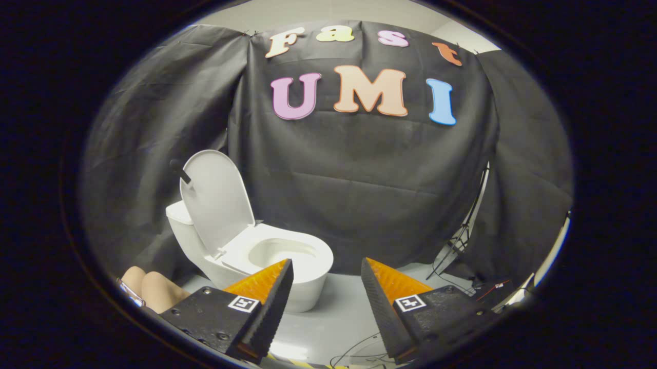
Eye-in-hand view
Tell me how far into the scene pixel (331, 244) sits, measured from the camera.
0.783 m
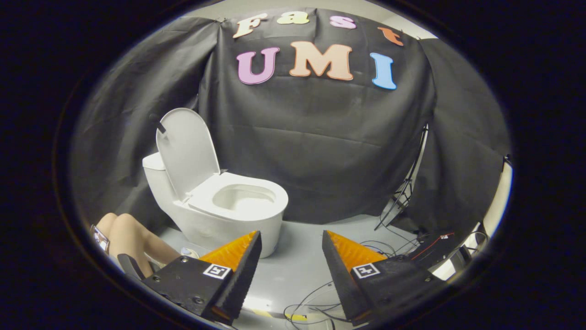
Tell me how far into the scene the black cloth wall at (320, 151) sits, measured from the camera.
0.737 m
